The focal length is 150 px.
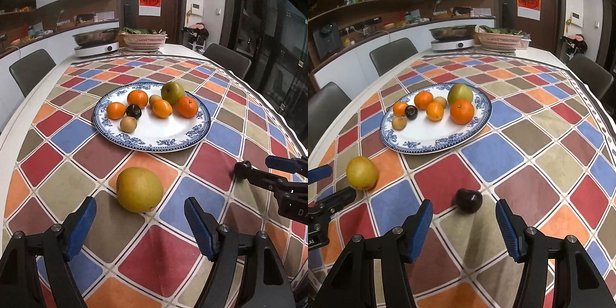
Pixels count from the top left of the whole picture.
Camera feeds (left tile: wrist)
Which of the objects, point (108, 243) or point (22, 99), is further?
point (22, 99)

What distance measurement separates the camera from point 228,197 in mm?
175

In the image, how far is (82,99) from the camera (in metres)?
0.30

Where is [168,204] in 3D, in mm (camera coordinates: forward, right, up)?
(164, 18, -59)

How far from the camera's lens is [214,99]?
13.22 inches

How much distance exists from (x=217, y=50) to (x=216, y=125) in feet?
2.53

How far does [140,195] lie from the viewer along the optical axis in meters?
0.13

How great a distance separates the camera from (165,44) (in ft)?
2.95

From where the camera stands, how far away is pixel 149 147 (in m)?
0.20

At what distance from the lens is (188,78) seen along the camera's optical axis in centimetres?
40.8

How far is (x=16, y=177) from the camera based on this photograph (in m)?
0.16

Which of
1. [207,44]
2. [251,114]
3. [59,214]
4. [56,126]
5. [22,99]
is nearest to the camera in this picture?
[59,214]

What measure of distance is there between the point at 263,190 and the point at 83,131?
321 mm

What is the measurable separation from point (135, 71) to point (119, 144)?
33.7 cm

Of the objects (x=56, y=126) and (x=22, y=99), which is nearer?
(x=56, y=126)

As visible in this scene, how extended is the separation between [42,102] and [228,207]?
46.8 cm

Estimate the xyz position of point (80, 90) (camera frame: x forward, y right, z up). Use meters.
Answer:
(0.327, -0.191, 0.174)
